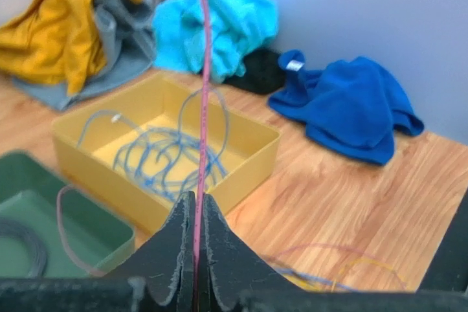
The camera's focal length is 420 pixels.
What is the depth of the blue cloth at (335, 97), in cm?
61.5
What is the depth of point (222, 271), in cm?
7.9
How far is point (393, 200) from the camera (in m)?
0.49
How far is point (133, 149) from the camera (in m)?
0.54
